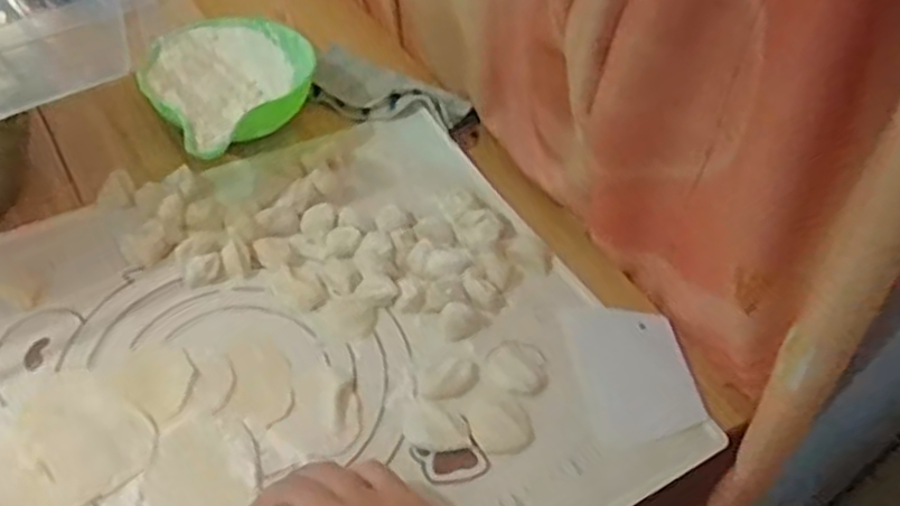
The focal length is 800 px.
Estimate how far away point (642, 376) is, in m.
0.567
